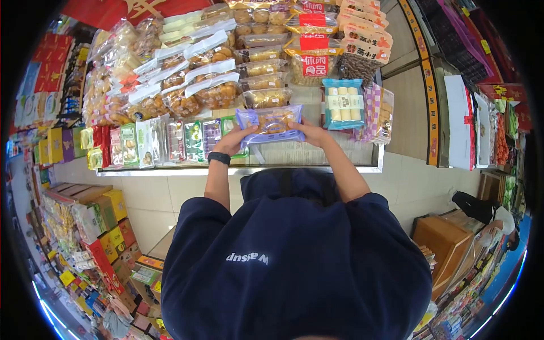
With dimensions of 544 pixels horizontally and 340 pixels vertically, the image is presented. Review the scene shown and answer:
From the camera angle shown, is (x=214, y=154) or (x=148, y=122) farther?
(x=148, y=122)

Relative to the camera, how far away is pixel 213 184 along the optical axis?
441mm

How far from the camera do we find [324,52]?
42.7cm

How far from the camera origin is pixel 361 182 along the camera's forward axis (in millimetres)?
405

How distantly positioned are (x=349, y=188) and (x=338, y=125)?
25.6cm

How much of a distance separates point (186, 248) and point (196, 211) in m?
0.107

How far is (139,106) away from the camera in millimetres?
511

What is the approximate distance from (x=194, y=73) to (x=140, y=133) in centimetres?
33.5

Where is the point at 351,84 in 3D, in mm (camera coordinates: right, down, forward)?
(285, -316, 501)

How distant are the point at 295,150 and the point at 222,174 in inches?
13.29

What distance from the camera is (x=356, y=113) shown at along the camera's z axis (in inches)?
20.91

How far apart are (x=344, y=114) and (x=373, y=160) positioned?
0.926ft

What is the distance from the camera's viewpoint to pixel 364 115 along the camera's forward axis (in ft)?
1.730

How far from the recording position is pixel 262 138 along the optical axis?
48.3 cm

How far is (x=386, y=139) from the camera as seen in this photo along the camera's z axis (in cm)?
50.3

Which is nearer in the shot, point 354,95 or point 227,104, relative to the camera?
point 354,95

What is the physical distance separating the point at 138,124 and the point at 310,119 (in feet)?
2.291

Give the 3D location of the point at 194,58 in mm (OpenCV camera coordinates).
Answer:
(-289, -441, 507)

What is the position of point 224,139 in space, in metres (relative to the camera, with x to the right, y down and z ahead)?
(-0.129, -0.097, 0.476)

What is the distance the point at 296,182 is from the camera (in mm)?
449
